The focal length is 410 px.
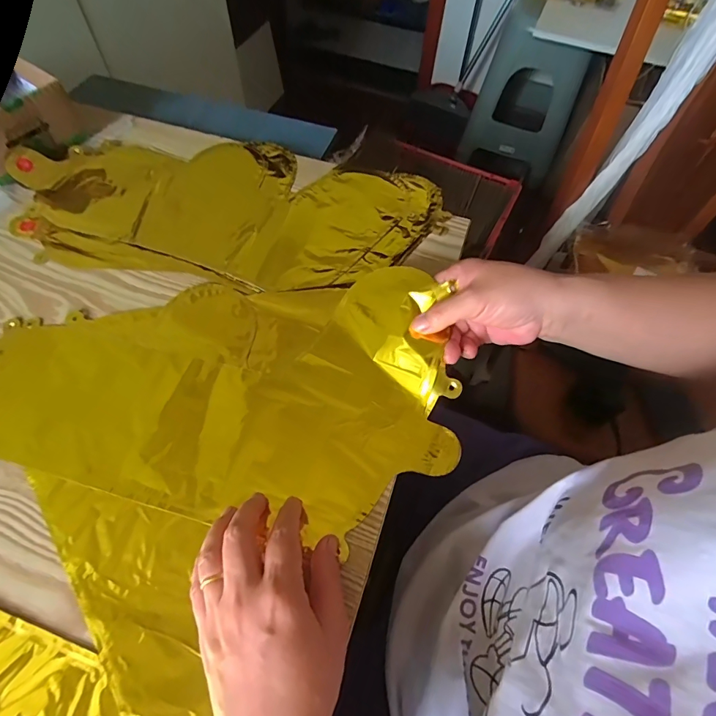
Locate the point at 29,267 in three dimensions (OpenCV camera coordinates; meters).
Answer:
(-0.341, -0.094, 0.423)

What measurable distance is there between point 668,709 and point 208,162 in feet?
1.96

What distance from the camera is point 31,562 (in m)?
0.29

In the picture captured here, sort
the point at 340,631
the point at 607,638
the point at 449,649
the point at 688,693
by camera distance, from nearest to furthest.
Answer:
the point at 688,693 → the point at 607,638 → the point at 340,631 → the point at 449,649

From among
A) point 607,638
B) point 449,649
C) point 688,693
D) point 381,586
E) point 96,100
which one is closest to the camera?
point 688,693

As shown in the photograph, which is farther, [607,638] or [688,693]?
[607,638]

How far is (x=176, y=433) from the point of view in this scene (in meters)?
0.33

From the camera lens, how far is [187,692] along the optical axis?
0.820 ft

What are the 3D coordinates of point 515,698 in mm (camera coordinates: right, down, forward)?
(83, 179, 218)

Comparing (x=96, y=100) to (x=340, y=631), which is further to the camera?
(x=96, y=100)

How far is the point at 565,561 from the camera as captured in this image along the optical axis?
0.24 meters

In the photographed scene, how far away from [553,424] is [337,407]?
0.52 m

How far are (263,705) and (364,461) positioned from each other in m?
0.16

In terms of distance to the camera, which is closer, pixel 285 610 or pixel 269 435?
pixel 285 610

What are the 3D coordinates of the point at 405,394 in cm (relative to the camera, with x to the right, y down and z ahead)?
(4.0, 3.1, 34.9)

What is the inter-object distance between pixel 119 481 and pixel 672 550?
349 millimetres

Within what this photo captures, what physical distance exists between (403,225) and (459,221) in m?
0.06

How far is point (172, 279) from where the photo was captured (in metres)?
0.42

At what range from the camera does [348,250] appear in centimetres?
44.7

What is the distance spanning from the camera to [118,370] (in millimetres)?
365

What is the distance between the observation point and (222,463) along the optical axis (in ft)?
1.06

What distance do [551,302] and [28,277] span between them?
495mm

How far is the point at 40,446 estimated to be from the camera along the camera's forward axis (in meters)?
0.33
